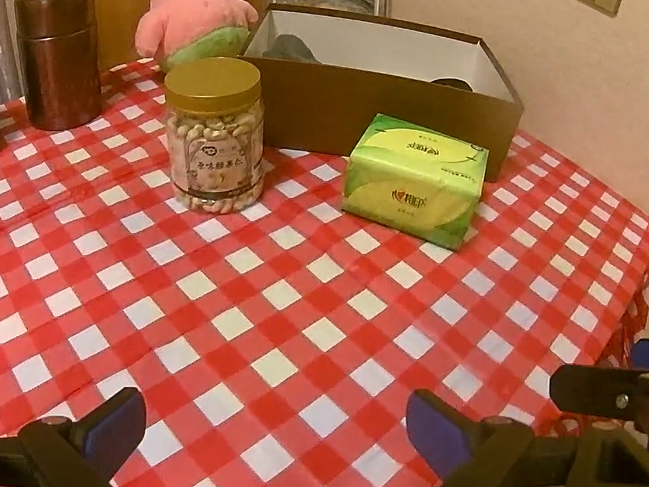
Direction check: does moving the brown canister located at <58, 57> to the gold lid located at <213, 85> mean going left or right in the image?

right

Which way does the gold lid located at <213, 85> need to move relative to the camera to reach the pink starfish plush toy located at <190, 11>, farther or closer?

farther

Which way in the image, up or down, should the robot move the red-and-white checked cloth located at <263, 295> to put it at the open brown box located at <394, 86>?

up

